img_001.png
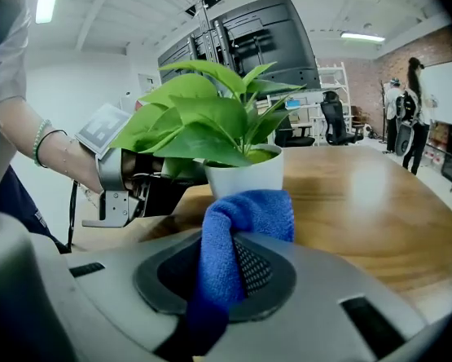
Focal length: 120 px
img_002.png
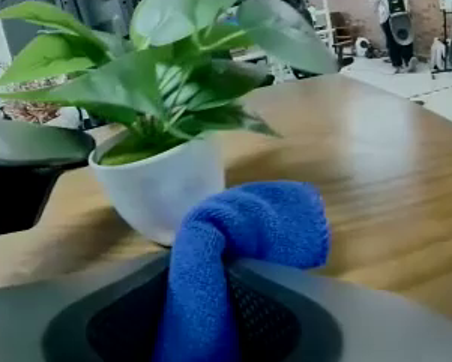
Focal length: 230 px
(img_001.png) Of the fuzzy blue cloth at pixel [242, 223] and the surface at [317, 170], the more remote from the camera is the surface at [317, 170].
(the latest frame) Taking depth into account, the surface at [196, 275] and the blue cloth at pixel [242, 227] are 3.1 centimeters apart.
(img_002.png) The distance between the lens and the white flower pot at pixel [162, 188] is 14.1 centimeters.
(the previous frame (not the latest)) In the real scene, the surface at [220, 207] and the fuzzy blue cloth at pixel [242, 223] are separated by 2.4 centimeters, point to point.
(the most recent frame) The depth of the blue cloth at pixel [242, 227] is 10.8 centimeters.
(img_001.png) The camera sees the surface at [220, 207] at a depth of 10.6 centimeters.
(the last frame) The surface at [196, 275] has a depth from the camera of 9.3 centimeters.
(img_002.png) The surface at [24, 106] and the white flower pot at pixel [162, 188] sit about 55.6 centimeters from each other.
